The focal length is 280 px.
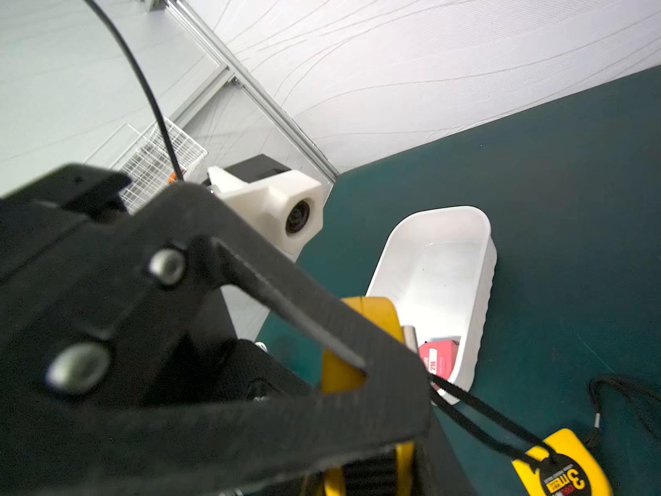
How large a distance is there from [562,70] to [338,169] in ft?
1.887

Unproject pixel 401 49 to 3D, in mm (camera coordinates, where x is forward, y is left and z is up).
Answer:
(520, -140, 360)

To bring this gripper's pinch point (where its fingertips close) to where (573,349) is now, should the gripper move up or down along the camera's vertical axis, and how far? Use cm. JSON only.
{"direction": "down", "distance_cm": 4.9}

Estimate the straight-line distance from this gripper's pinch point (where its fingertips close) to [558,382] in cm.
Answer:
27.8

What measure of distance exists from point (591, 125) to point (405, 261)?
13.41 inches

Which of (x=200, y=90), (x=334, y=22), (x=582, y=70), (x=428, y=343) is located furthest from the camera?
(x=200, y=90)

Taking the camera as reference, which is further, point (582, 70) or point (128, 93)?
point (128, 93)

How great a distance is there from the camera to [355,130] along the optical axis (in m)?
0.720

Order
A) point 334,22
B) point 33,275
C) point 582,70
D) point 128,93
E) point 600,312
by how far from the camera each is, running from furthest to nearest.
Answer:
point 128,93, point 334,22, point 582,70, point 600,312, point 33,275

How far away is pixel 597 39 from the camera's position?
1.222 ft

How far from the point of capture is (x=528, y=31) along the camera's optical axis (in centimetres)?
40.9

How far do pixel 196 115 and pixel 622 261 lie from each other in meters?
0.809

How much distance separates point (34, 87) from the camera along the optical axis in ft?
1.812

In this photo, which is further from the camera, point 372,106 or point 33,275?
point 372,106

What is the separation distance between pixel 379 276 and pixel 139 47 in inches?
26.62

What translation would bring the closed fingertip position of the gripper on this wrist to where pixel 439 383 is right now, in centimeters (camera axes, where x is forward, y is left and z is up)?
(12.8, -7.9, -5.6)

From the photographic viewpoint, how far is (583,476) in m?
0.199

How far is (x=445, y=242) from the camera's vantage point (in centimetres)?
44.8

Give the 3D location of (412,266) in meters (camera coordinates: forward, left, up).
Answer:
(0.461, -0.141, -0.029)

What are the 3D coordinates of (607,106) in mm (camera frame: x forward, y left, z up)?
(374, -424, 202)

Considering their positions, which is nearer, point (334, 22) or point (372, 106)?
point (334, 22)

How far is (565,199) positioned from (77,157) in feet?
2.733

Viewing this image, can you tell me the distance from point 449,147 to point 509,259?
1.057 feet

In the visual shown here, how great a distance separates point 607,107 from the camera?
1.227ft

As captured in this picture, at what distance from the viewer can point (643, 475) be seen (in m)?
0.192

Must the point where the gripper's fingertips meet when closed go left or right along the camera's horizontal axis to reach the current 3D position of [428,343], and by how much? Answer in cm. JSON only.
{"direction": "right", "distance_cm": 11.8}

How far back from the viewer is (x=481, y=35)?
1.453ft
